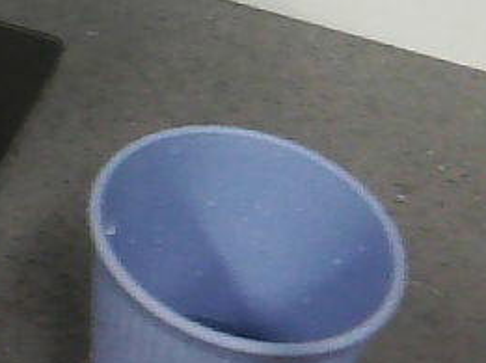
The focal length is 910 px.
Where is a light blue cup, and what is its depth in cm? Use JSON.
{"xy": [250, 263], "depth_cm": 29.3}
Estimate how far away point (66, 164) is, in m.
0.412
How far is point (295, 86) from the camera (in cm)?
50.7
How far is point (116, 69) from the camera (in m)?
0.474
